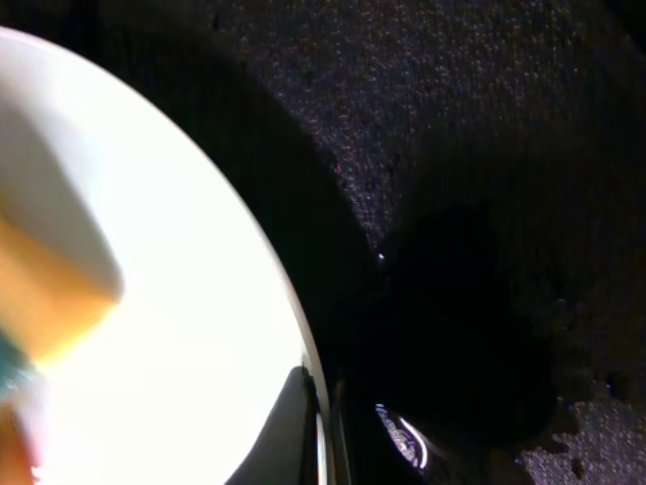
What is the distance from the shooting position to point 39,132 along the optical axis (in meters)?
0.109

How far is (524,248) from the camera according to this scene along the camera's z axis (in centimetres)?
8.8

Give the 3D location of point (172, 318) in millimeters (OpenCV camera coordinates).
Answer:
(-37, 19, 108)

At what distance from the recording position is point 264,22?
0.093 m

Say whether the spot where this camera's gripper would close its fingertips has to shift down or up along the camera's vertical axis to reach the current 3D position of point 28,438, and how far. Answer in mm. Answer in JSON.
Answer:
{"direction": "down", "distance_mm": 24}

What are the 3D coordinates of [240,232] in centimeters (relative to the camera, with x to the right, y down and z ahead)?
(-1.9, -0.2, 10.0)

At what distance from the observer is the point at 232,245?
101mm

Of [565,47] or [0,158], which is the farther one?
[0,158]

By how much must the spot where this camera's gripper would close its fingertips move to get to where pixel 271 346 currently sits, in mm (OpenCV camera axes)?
(-9, -10, 7)

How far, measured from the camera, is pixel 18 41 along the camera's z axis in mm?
102

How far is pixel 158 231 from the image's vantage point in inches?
4.12

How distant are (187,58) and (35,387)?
101mm

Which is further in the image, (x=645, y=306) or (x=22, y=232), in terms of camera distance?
(x=22, y=232)

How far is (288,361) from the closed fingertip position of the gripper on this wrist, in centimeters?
1.1

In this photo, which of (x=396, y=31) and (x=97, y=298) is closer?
(x=396, y=31)

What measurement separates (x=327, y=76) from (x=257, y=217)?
0.112 feet

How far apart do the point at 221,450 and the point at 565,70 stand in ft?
0.378

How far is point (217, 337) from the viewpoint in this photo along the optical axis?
0.105 meters

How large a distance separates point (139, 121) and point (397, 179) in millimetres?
61

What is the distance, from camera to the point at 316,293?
0.099 m

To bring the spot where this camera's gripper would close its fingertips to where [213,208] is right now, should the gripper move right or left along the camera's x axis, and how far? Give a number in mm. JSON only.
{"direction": "left", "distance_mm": 22}

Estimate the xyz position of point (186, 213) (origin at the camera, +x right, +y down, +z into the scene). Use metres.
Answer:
(-0.032, -0.007, 0.102)

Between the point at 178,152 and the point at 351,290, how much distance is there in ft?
0.166

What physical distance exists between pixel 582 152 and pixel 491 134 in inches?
0.66

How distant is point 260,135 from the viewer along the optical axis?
0.318 feet
